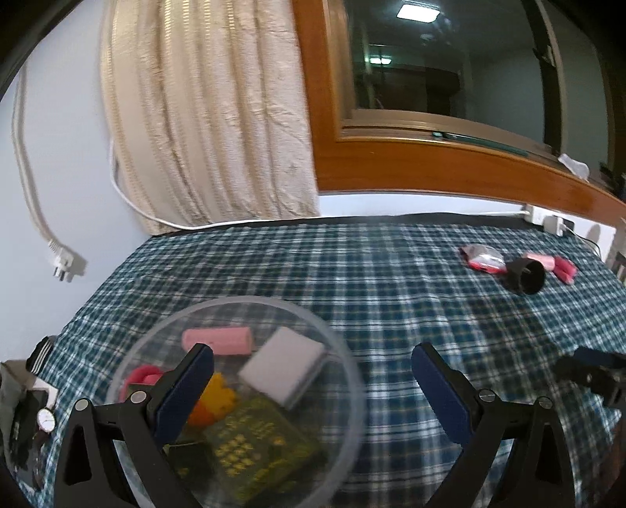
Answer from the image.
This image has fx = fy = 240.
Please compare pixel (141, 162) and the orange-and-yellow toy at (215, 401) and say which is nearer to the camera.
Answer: the orange-and-yellow toy at (215, 401)
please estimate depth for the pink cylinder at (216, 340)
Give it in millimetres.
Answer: around 208 mm
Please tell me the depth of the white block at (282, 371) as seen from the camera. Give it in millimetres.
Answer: around 170 mm
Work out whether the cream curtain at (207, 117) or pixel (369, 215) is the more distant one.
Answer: pixel (369, 215)
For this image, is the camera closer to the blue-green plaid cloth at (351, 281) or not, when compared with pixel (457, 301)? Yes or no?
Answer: no
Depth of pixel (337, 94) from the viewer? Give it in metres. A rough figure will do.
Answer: around 0.35 m
